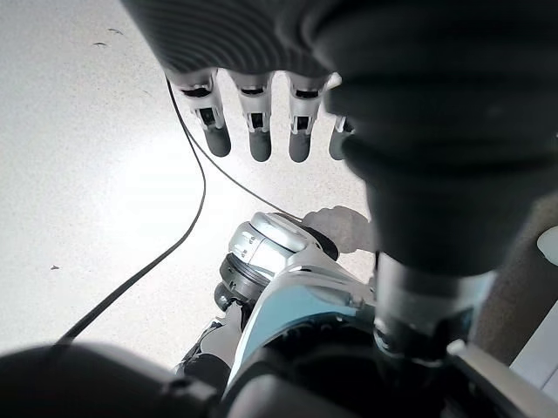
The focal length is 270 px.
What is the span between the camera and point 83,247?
0.70m

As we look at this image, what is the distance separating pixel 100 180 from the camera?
2.229 ft

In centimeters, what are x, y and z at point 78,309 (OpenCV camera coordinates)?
(-52.0, 21.2, 72.4)

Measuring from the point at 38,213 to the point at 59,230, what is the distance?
7.0 centimetres

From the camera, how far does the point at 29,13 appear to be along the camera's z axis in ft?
2.13

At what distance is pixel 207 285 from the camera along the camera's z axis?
0.68 m

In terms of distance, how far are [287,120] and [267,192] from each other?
0.588ft

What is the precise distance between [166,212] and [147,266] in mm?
150

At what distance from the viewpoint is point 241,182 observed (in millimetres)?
669

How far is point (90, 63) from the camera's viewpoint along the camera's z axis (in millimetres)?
651

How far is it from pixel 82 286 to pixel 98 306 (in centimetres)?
6.8

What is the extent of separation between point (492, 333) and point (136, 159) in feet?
3.29

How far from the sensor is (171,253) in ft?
2.24

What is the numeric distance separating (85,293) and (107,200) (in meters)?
0.26

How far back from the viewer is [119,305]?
71.2cm

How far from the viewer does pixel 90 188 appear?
2.245 ft

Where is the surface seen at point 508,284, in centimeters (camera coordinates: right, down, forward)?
(60.1, 14.0, 69.5)

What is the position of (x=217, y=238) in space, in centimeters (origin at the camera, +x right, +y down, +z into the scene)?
(-14.2, 2.0, 67.1)
